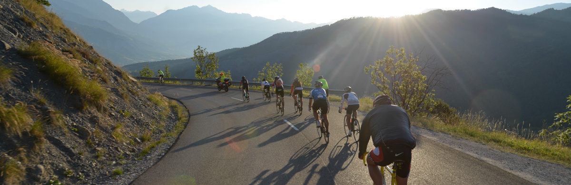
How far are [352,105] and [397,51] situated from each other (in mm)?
7828

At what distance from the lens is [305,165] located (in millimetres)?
5410

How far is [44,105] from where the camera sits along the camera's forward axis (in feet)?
18.0

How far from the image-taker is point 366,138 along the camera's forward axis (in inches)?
144

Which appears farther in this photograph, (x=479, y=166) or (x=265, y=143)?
(x=265, y=143)

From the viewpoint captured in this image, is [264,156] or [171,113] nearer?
[264,156]

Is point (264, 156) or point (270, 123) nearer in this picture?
point (264, 156)

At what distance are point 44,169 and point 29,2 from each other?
10.2m

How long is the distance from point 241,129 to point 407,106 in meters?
10.2

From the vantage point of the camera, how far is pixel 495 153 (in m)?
6.44

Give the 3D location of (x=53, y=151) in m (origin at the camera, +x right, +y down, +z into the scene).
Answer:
(-4.47, 1.14, 4.63)

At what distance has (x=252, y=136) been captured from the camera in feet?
26.4

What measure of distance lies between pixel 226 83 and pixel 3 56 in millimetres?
18157

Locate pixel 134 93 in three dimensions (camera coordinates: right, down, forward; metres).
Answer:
(-6.72, 0.03, 10.73)

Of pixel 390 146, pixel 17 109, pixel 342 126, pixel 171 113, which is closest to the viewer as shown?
pixel 390 146

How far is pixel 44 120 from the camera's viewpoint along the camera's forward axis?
5.05 meters

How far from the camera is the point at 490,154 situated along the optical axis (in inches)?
249

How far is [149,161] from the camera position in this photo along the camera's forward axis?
19.3 ft

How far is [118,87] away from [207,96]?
36.6ft

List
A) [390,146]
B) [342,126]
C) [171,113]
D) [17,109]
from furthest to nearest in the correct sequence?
[171,113]
[342,126]
[17,109]
[390,146]

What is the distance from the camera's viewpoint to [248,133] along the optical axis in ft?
27.9

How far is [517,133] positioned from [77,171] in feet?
41.6

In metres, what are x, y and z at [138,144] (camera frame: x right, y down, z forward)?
(-4.24, 1.50, 6.93)
